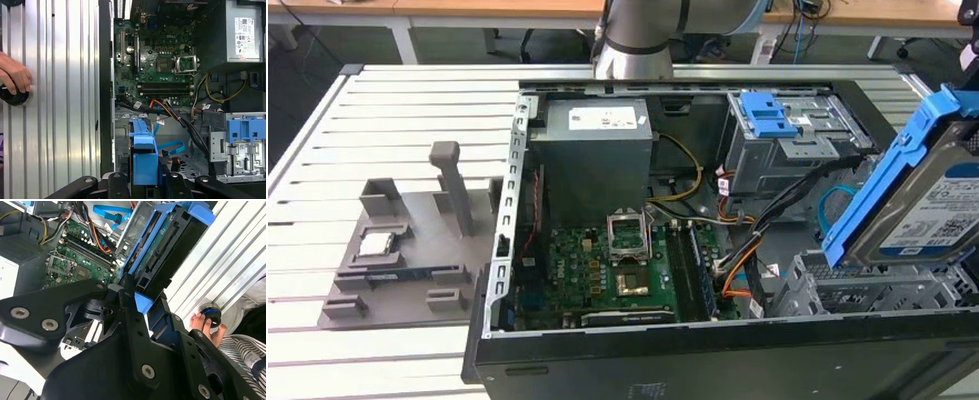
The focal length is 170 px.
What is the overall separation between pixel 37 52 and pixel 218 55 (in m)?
0.473

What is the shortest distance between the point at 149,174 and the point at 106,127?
0.174m

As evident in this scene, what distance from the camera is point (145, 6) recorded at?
39.1 centimetres

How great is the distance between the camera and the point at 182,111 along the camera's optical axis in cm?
47.8

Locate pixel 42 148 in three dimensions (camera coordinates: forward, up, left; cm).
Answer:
(46.0, -13.2, 25.1)

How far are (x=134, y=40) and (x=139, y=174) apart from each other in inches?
13.04

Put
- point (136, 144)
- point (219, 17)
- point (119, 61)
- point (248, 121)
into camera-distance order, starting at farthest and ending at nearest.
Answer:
point (119, 61) → point (219, 17) → point (248, 121) → point (136, 144)

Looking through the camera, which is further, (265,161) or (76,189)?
(265,161)

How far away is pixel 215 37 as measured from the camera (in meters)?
0.375

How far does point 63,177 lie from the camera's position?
46.4 centimetres

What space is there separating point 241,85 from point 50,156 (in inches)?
21.61

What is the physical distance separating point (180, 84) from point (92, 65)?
10.01 inches

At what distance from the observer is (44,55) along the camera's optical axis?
0.465 metres

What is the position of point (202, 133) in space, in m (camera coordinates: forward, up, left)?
(0.475, -0.094, -0.204)

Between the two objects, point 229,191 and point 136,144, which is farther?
point 136,144

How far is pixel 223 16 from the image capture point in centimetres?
34.5

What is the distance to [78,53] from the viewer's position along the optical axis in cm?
47.1

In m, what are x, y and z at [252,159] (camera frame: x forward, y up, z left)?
(0.336, -0.121, -0.248)

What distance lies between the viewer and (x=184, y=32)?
0.474 metres

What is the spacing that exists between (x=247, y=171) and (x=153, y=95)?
0.892 feet

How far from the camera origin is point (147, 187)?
141 mm

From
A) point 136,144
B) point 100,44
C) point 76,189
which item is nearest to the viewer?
point 76,189

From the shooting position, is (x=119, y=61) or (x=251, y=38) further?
(x=119, y=61)
